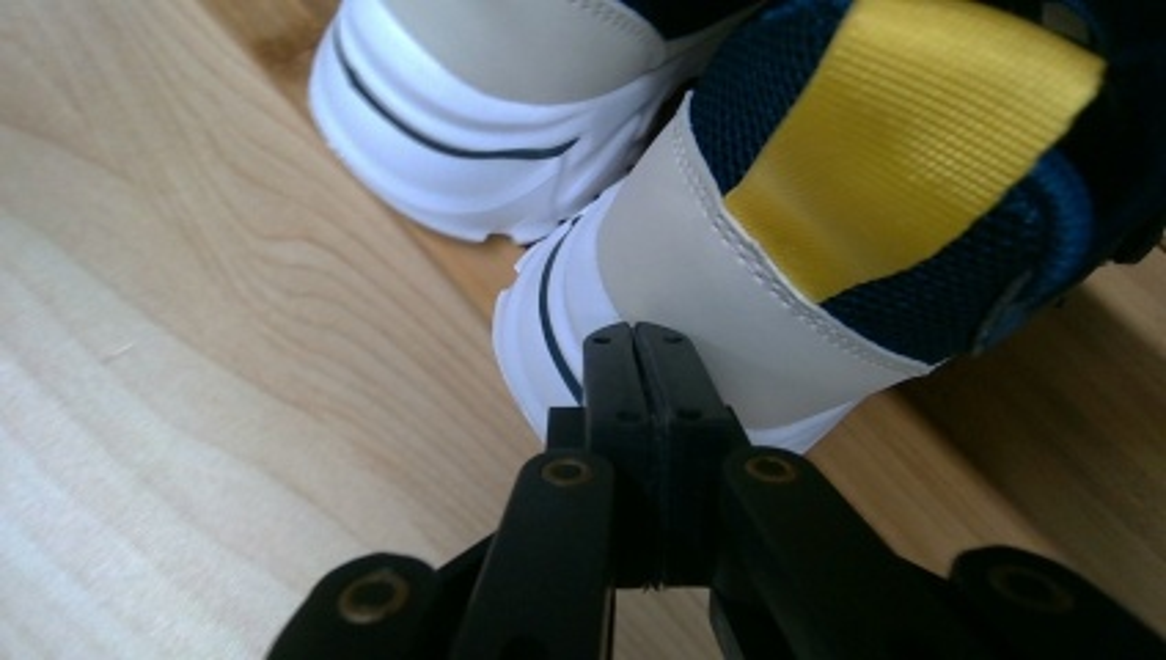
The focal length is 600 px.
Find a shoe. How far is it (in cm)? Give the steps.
Position in the image: (779, 240)
Edges: (734, 37), (923, 373)
Size in the image = sqrt((923 - 734)**2 + (373 - 37)**2) = 386 px
Actual size ~ 6.6 cm
Distance from the camera = focal length * actual size / size in the image = 600 * 6.6 / 386 = 10.3 cm
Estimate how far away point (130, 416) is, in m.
0.136
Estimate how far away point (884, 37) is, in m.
0.080
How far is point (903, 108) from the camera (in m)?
0.082
